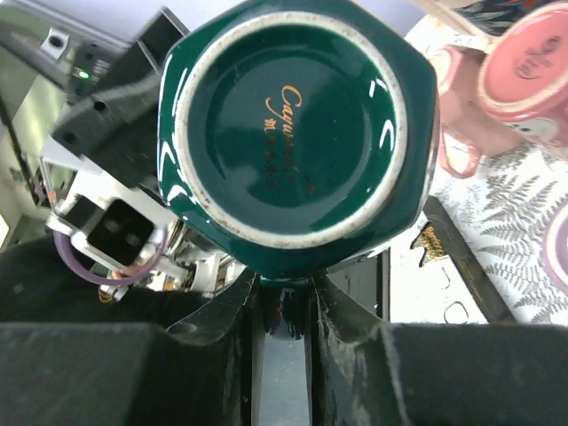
Input: Please estimate how far the spot at pixel (515, 77) lies from the spot at pixel (256, 140). In m, please. Number only.
Output: 0.243
Input: i need the depth for the spot at pixel (26, 193)
In m, please. Number only.
Output: 3.696
Input: What's the camera depth reading for the spot at pixel (417, 175) in m? Number only.
Output: 0.089
Input: Is the spot at pixel (515, 77) or the spot at pixel (328, 111) the nearer one?
Output: spot at pixel (328, 111)
Input: Ranking the spot at pixel (22, 218) and the spot at pixel (256, 140) by distance from the camera, which comes out farther?
Output: spot at pixel (22, 218)
Input: distance camera the spot at pixel (25, 124)
In m, please. Number only.
Output: 3.325
Input: So how far is the spot at pixel (25, 124) from the spot at pixel (417, 175) in m? Number only.
Output: 4.226
Input: Estimate the true distance between the spot at pixel (26, 193) and the spot at pixel (22, 218). In m, please. Number only.
Output: 0.276
